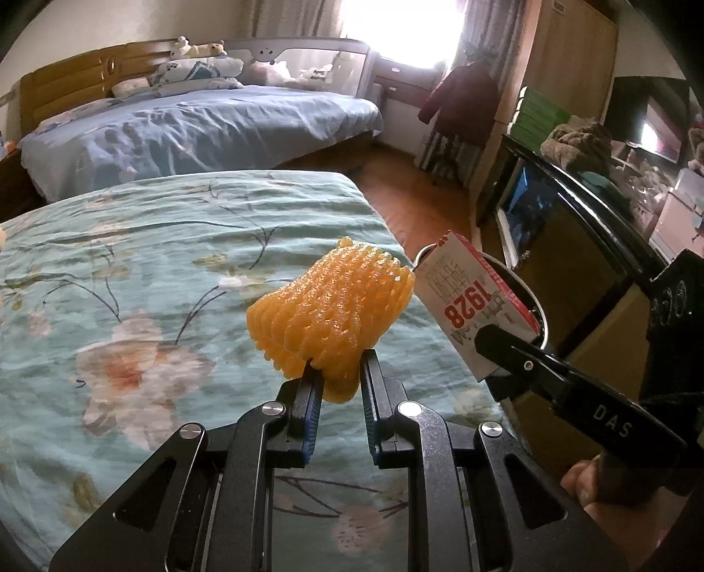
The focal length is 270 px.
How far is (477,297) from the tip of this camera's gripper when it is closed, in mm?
87

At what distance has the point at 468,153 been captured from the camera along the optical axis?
6.501 ft

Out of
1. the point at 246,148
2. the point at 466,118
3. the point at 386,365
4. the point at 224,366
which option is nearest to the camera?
the point at 224,366

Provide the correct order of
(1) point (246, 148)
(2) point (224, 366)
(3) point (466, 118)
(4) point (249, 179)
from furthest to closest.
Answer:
(3) point (466, 118)
(1) point (246, 148)
(4) point (249, 179)
(2) point (224, 366)

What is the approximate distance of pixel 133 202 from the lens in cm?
26.8

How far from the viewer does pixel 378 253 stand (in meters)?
0.139

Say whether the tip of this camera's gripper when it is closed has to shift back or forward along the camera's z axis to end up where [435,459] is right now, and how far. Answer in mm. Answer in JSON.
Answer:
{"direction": "back", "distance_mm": 75}

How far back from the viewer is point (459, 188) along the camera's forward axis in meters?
2.085

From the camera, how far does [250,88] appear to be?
1404 millimetres

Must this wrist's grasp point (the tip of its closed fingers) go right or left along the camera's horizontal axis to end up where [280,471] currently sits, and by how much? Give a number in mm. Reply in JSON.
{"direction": "left", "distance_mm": 31}

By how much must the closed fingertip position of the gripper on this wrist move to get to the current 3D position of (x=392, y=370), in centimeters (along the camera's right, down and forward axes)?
(3.7, 2.1, 5.0)

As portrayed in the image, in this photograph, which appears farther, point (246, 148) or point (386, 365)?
point (246, 148)

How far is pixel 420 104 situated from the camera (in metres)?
2.012

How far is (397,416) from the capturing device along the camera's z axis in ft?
0.247

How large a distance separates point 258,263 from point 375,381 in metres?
0.171

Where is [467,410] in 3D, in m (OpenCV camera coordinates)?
(0.090, 0.085, 0.163)

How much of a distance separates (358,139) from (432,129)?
100.5 cm

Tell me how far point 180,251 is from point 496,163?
64.91 inches

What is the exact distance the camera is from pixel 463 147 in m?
1.974

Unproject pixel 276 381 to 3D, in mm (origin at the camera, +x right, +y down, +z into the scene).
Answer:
(-39, 57, 159)

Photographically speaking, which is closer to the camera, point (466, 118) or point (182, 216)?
point (182, 216)

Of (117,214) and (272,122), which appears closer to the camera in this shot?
(117,214)

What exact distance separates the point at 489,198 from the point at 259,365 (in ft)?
4.394

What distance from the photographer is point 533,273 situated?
0.527 metres

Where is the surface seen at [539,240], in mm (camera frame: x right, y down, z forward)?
(491, -120, 527)

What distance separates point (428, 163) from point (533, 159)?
1.621m
